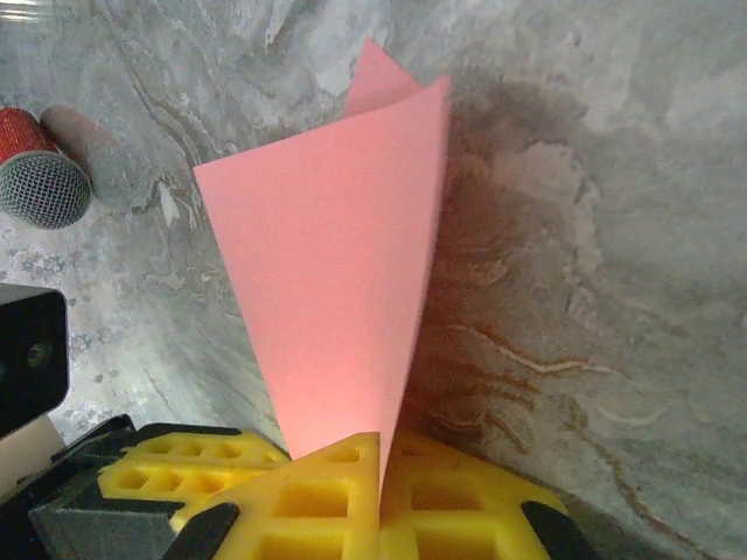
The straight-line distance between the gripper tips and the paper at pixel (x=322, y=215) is 5.0 cm.
